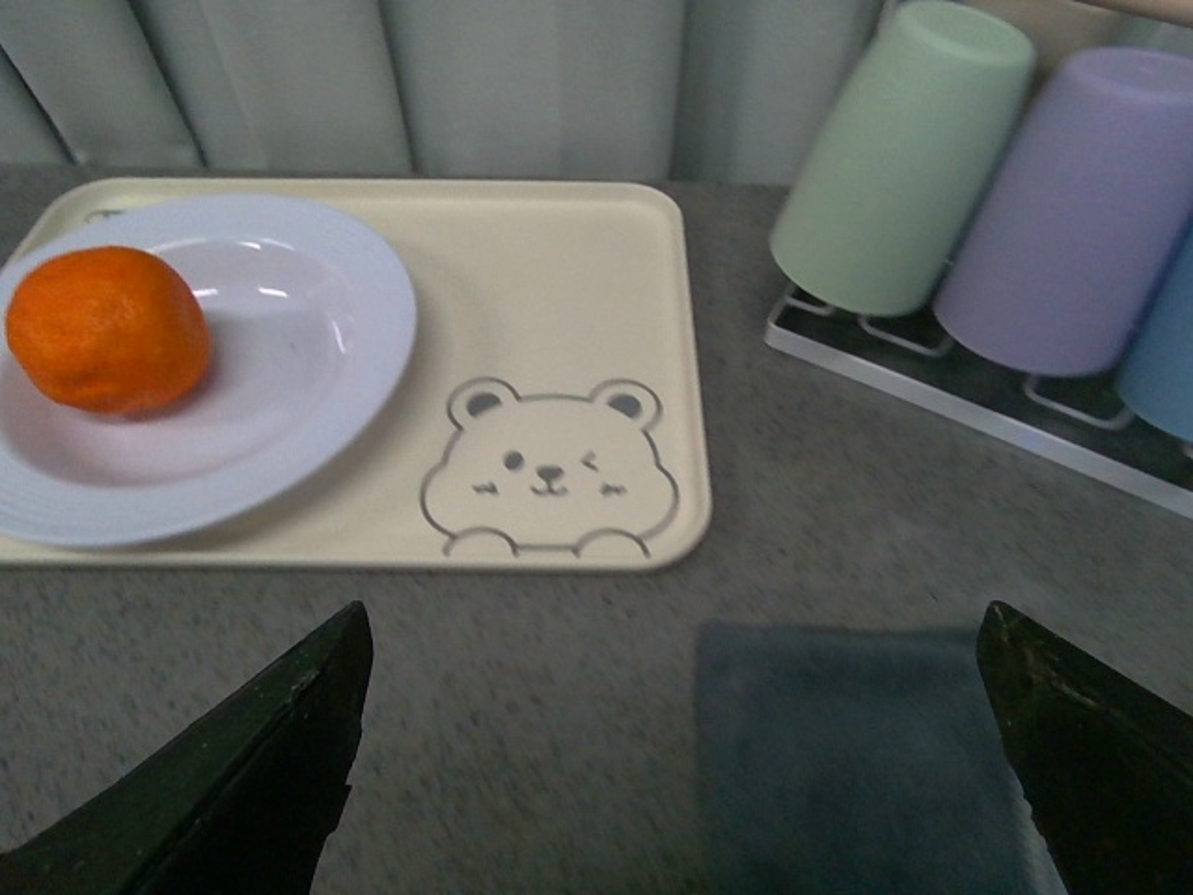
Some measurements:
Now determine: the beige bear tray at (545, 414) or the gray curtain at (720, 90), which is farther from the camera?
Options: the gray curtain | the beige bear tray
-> the gray curtain
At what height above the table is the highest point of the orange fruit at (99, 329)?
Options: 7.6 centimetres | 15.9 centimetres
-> 7.6 centimetres
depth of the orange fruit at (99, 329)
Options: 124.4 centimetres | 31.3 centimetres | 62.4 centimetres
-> 31.3 centimetres
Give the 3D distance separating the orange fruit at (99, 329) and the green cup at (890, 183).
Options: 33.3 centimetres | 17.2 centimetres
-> 33.3 centimetres
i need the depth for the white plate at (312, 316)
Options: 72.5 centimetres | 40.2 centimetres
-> 40.2 centimetres
